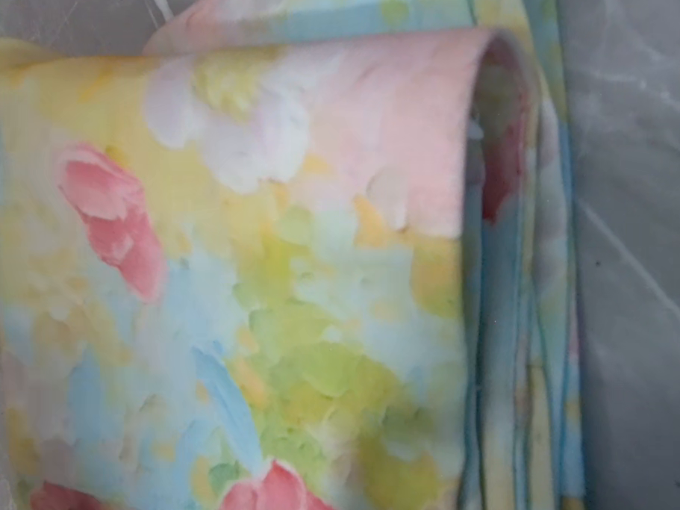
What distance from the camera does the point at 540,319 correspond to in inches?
3.71

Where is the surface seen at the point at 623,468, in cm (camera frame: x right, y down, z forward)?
(5.5, 3.9, 8.7)

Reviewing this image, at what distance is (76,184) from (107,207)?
0.012 meters

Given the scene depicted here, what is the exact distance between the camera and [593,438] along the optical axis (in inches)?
3.59

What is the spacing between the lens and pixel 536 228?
9.6cm

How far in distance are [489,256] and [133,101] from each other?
0.287 feet

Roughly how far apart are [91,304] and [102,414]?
3.0cm

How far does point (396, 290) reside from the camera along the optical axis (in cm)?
9.3

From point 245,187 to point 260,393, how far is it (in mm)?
44

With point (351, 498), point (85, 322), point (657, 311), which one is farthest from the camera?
point (85, 322)

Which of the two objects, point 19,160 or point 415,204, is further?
point 19,160

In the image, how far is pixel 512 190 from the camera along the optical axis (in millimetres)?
94

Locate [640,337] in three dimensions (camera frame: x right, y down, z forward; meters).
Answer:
(0.058, 0.015, 0.087)

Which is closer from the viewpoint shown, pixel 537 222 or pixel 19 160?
pixel 537 222

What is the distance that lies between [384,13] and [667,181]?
0.069 metres

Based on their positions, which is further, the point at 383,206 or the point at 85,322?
the point at 85,322

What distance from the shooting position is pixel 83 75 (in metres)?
0.142

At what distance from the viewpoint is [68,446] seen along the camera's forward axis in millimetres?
171

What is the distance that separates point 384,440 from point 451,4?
8.4 cm

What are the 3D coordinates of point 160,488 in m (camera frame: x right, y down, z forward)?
(-0.047, 0.060, 0.148)

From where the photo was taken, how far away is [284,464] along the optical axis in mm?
118

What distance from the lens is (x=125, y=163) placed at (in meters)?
0.133

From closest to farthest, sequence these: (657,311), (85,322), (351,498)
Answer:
(657,311) → (351,498) → (85,322)
